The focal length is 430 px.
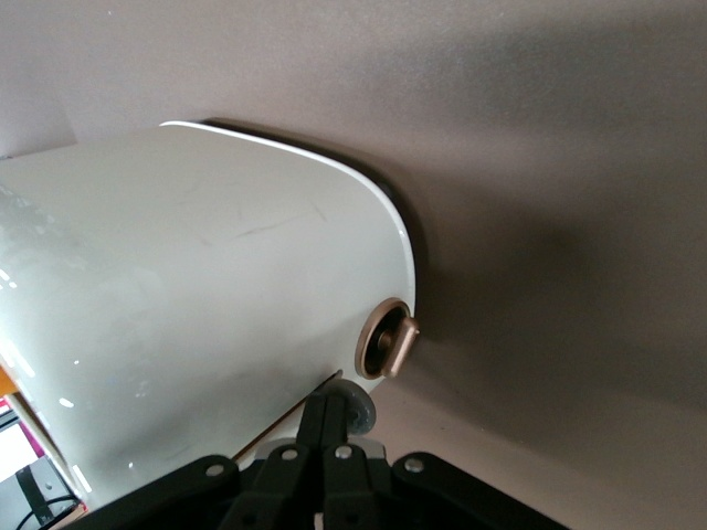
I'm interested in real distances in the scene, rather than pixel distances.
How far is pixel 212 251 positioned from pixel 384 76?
0.349ft

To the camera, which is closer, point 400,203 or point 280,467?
point 280,467

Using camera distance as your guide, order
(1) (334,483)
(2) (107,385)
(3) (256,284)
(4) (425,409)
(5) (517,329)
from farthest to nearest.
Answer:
(4) (425,409), (5) (517,329), (3) (256,284), (2) (107,385), (1) (334,483)

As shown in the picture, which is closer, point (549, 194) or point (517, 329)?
point (549, 194)

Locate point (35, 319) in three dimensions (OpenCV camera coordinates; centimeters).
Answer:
(-9.0, 1.5, 11.8)

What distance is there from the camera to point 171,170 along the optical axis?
196mm

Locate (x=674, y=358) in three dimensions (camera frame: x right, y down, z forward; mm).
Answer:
(118, 35, 158)

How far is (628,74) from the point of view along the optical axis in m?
0.132

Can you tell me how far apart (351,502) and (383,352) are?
0.117m

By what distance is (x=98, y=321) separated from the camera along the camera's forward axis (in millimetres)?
124

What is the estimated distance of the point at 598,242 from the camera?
15.8 cm

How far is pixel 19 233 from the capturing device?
0.138 metres

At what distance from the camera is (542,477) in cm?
22.4

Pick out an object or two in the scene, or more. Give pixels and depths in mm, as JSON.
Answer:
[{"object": "toaster button", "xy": [361, 409], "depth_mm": 162}]

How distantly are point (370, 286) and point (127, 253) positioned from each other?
3.72 inches

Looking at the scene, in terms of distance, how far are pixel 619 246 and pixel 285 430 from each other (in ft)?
0.462

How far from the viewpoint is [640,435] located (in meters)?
0.179

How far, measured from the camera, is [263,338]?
0.149 m
